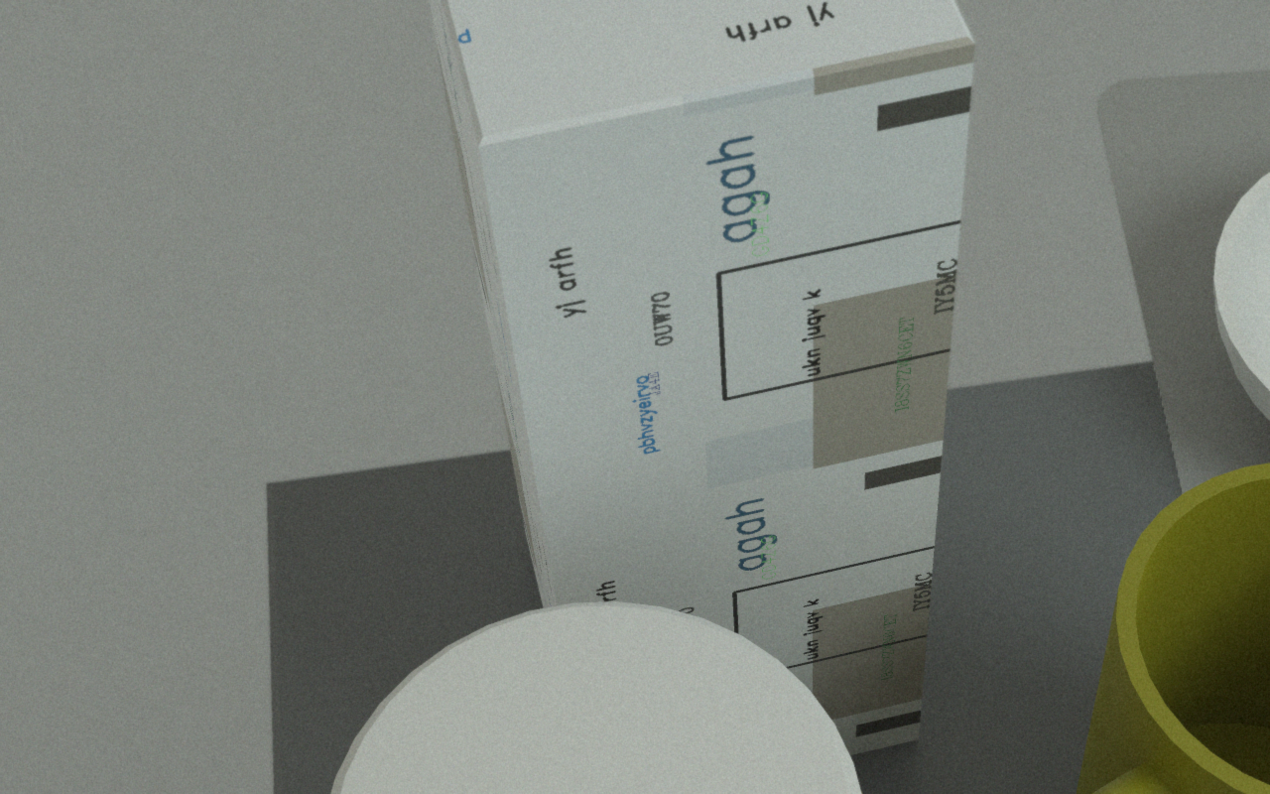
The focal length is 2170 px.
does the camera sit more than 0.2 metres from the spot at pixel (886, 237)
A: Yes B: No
A

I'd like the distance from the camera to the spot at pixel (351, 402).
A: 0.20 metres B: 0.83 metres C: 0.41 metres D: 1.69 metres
D

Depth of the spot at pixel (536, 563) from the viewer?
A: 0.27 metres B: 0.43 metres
B

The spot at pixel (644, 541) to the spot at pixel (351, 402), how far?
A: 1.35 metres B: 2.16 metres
A

